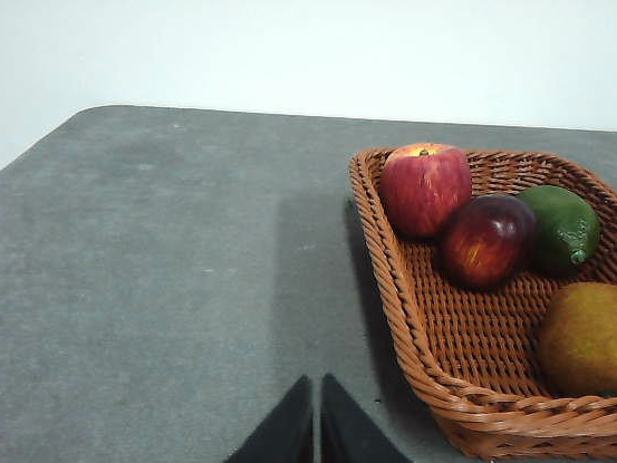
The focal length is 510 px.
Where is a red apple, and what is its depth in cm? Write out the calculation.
Location: (424, 186)
Edges: (425, 143), (425, 238)
Span in the image = 238 − 143 = 95 px
Physical span ≈ 7.3 cm
Distance from the camera = focal length × physical span / span in the image = 510 × 7.3 / 95 = 39.2 cm
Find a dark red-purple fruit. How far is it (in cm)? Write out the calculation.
Location: (485, 239)
Edges: (450, 275), (528, 205)
Span in the image = √((528 − 450)² + (275 − 205)²) = 105 px
Physical span ≈ 6.8 cm
Distance from the camera = focal length × physical span / span in the image = 510 × 6.8 / 105 = 33.0 cm
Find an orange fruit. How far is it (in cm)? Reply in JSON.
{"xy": [603, 338], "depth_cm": 24.9}
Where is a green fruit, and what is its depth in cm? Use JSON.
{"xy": [560, 227], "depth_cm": 34.5}
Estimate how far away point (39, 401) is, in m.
0.261
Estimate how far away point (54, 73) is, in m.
0.651
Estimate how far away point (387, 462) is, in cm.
8.2
